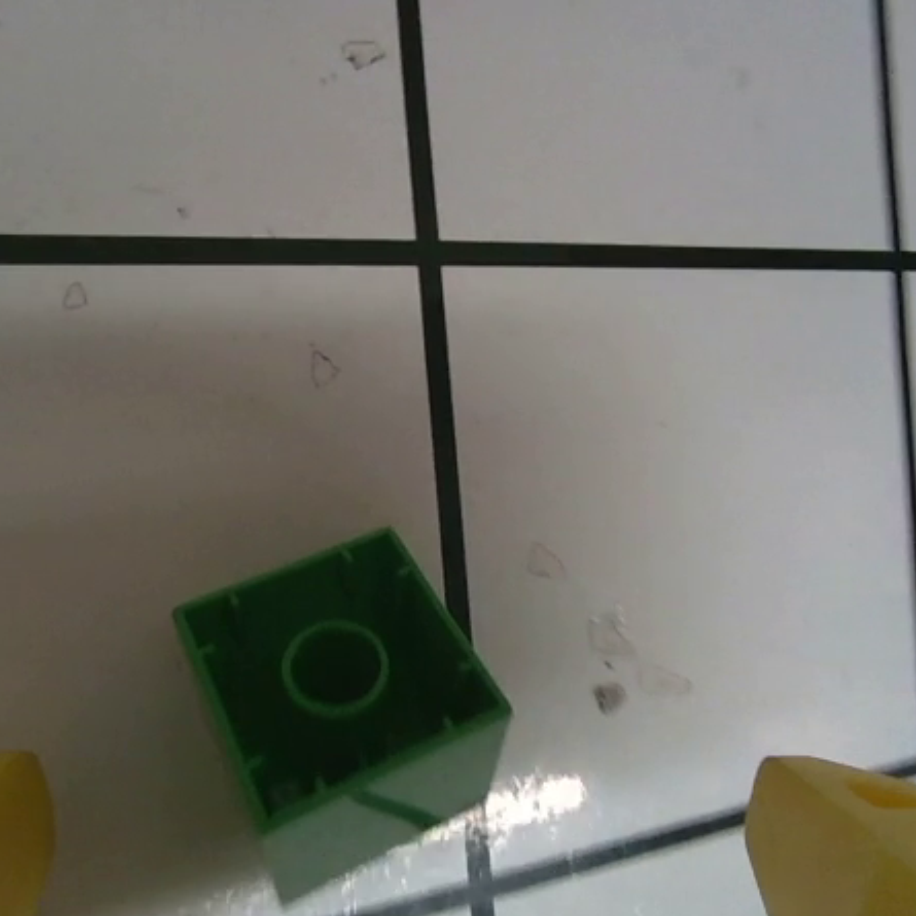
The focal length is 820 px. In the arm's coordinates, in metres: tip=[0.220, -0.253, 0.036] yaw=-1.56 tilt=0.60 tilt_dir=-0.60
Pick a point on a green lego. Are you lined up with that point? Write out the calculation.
Green lego: pixel (361, 715)
Where the gripper would land if lowered straight down: (398, 794)
Error right in the image ≈ -0.002 m
Error up in the image ≈ 0.008 m
Image right, in the arm's axes = (cos(yaw), sin(yaw)) = (cos(-1.56), sin(-1.56)) = (0.011, -1.000)
Image up, in the arm's axes = (-sin(yaw), cos(yaw)) = (1.000, 0.011)
Move = error right × image right + error up × image up = -0.002 × (0.011, -1.000) + 0.008 × (1.000, 0.011) = (0.008, 0.002) m
Goal = tip + move = (0.220, -0.253) + (0.008, 0.002) = (0.228, -0.251) m
Length of the move = √(0.008² + 0.002²) = 0.008 m
Lined up (within 0.02 m)? 0.008 < 0.02, so yes
